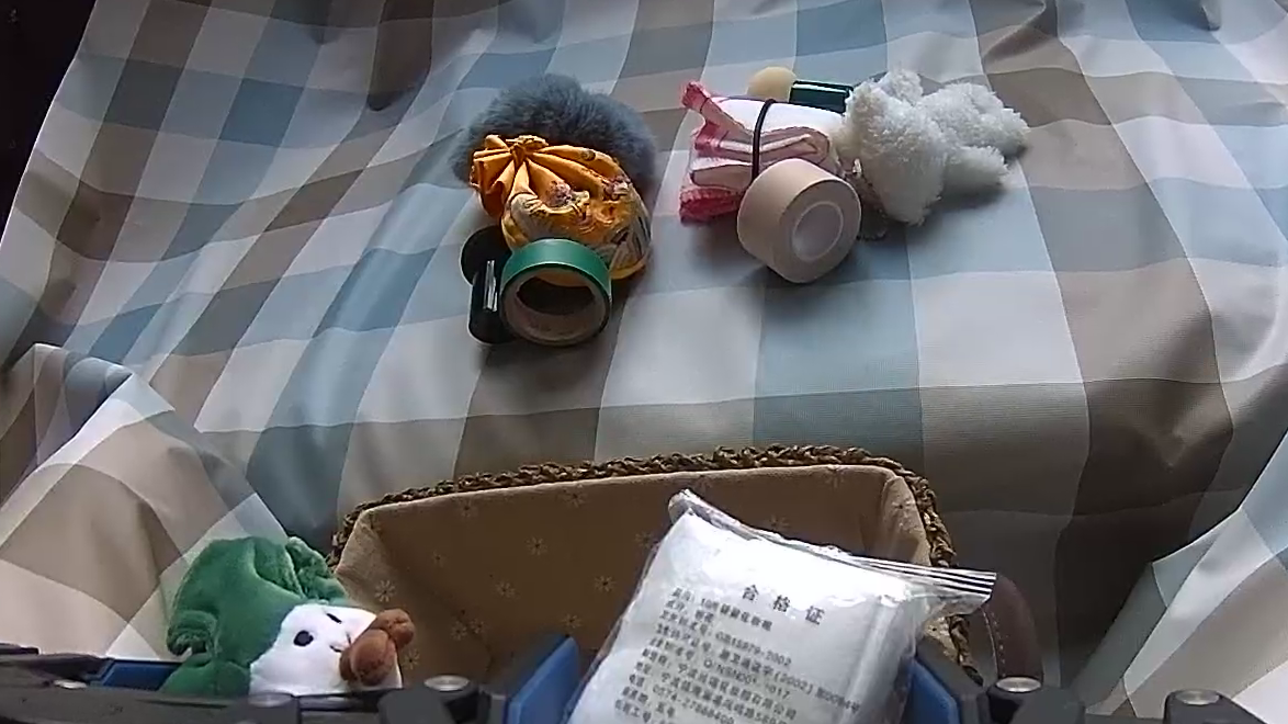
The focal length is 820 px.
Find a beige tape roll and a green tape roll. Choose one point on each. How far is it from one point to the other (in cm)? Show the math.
Beige tape roll: at (800, 213), depth: about 32.2 cm
Green tape roll: at (556, 297), depth: about 34.1 cm
Difference across the image: about 10.7 cm
Depth difference = 34.1 - 32.2 = 1.9 cm
Total distance = sqrt(difference across the image^2 + depth difference^2) = sqrt(10.7^2 + 1.9^2) = 10.9 cm
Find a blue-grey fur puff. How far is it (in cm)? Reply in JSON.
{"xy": [550, 104], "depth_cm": 36.9}
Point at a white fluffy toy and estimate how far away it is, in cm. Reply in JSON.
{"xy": [922, 148], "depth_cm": 33.7}
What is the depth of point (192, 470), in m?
0.30
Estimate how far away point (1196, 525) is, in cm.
28.8
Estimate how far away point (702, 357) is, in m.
0.33
